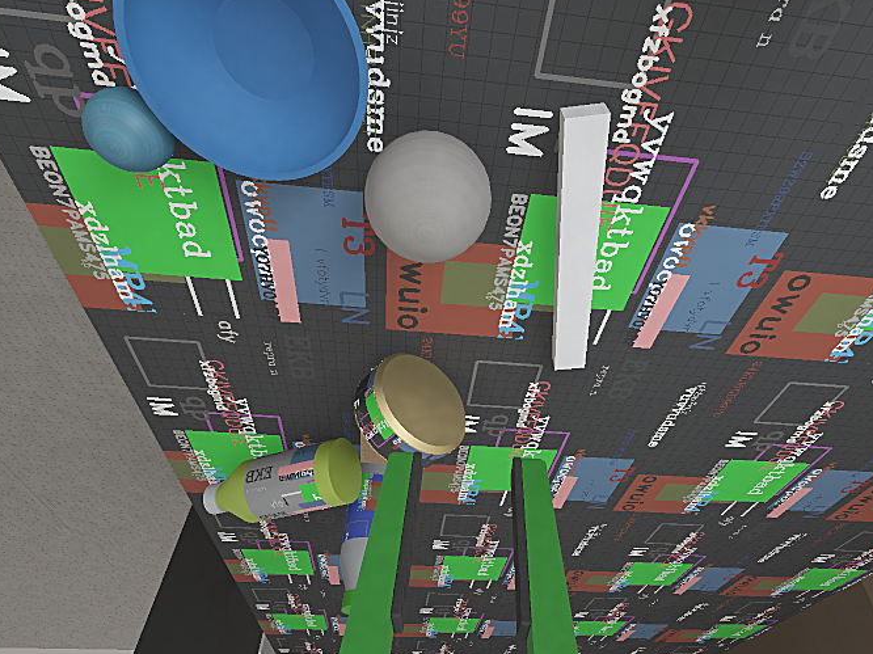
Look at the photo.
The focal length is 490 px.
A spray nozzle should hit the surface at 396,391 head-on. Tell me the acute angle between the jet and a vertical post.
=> 90°
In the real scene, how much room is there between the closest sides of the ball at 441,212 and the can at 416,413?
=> 10.5 centimetres
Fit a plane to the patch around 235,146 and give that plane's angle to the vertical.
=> 36°
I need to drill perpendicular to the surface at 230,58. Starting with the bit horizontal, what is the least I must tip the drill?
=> 90°
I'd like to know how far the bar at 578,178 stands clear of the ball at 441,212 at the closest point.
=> 4.3 centimetres
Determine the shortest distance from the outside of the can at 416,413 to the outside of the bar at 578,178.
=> 7.7 centimetres
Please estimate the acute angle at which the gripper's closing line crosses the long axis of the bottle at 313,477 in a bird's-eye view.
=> 21°
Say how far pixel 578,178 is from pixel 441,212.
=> 9.1 centimetres
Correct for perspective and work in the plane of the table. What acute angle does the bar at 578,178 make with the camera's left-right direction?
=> 82°
